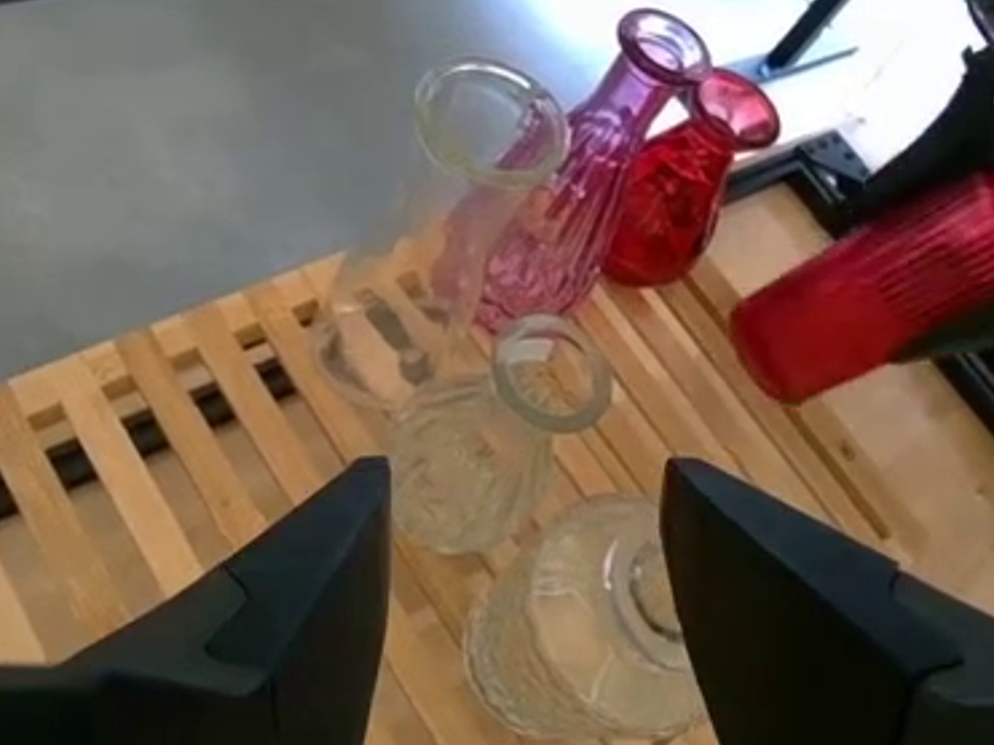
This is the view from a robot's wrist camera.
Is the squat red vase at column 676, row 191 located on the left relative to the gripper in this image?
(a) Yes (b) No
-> (b) No
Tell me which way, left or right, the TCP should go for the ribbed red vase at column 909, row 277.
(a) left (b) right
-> (b) right
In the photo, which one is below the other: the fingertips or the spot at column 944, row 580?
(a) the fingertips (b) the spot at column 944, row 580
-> (b) the spot at column 944, row 580
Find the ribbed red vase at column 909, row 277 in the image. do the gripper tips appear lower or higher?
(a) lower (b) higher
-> (a) lower
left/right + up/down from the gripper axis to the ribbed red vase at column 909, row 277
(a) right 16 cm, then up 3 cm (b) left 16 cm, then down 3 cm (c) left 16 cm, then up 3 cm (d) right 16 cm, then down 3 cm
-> (d) right 16 cm, then down 3 cm
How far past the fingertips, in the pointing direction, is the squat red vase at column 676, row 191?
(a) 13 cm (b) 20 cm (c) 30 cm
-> (c) 30 cm
